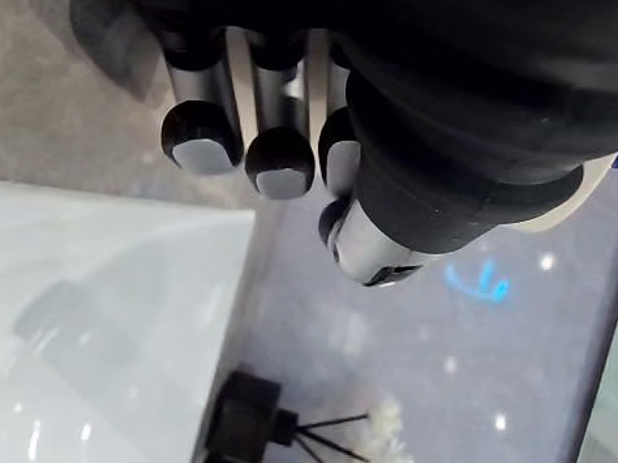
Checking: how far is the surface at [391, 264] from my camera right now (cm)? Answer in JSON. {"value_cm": 10.0}
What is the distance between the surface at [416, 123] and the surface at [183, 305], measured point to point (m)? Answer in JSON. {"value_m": 0.177}
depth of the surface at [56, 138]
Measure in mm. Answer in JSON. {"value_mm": 111}
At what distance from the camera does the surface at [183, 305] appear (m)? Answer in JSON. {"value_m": 0.209}
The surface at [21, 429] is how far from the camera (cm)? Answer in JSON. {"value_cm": 18.5}
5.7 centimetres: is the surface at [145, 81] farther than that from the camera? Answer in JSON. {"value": true}
